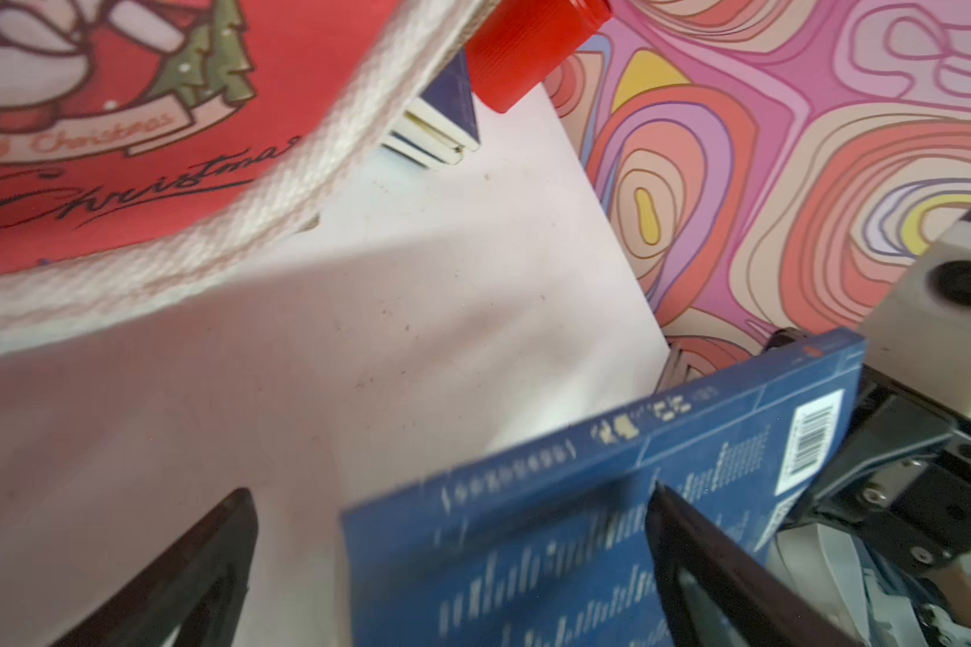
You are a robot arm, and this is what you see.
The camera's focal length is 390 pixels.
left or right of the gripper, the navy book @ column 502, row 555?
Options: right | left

right

